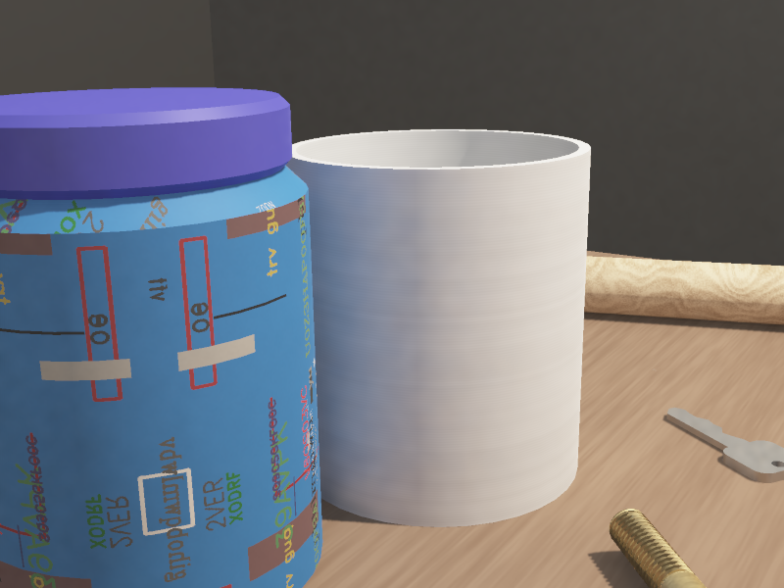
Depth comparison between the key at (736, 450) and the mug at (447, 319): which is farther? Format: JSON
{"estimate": "key"}

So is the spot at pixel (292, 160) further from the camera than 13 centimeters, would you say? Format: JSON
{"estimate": true}

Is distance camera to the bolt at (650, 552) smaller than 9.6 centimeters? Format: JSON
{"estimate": false}

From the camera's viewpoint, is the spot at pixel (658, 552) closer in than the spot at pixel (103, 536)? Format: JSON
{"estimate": false}

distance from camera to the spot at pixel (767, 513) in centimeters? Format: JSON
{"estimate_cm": 25.3}

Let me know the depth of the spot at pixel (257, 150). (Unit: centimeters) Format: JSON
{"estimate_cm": 18.4}

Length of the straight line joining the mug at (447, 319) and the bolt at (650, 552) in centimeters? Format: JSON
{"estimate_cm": 7.1}

